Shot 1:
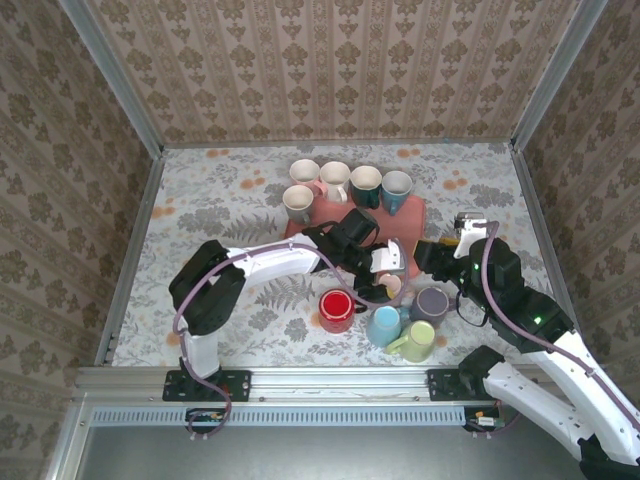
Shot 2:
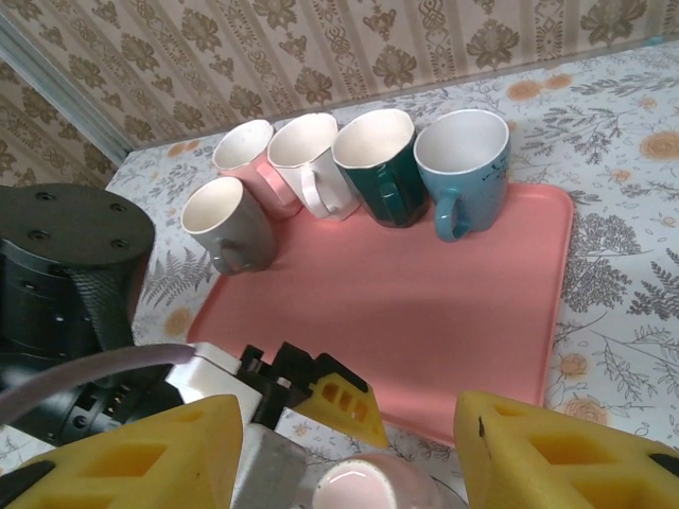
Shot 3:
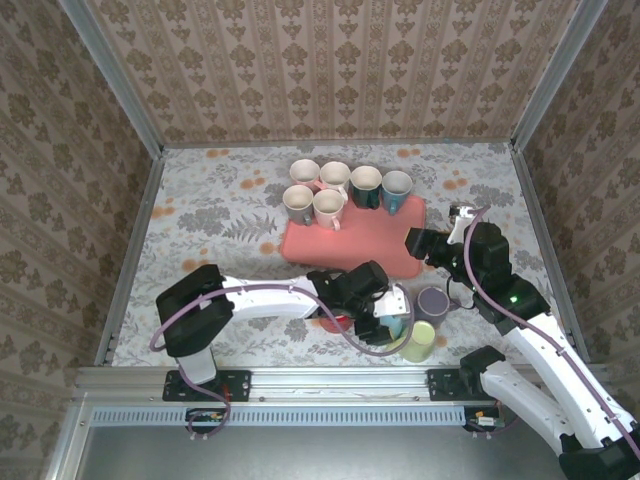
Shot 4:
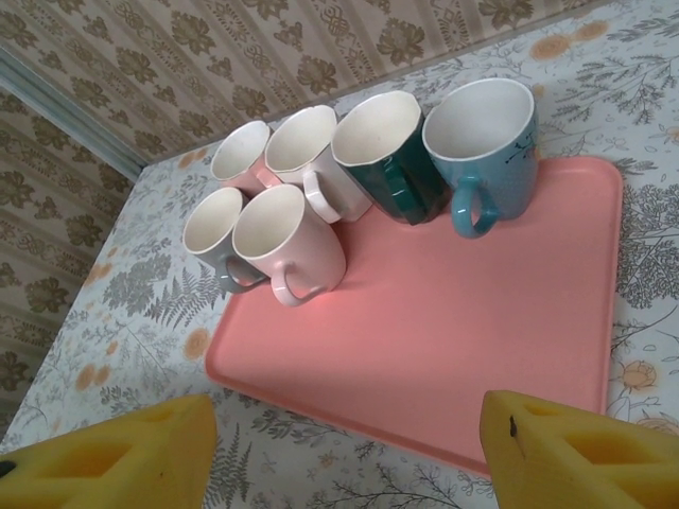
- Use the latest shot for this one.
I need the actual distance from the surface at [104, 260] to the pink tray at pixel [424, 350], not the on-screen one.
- Somewhere around 63.2 cm.
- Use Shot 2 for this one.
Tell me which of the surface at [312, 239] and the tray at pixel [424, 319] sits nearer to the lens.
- the tray at pixel [424, 319]
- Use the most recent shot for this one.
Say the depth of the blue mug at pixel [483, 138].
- Maybe 34.7 cm.
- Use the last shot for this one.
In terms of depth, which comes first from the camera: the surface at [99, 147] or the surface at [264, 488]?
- That's the surface at [264, 488].
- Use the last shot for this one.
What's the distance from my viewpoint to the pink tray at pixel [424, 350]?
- It's roughly 34.7 cm from the lens.
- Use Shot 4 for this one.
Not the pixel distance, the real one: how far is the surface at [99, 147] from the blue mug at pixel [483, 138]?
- Roughly 80.5 cm in a straight line.
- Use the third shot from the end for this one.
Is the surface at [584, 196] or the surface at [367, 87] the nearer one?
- The nearer one is the surface at [584, 196].
